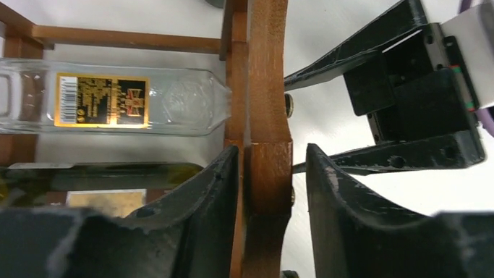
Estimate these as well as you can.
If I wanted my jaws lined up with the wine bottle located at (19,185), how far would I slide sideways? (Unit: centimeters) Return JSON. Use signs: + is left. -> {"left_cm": 20.5}
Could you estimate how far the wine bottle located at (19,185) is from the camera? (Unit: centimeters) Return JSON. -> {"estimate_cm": 24.9}
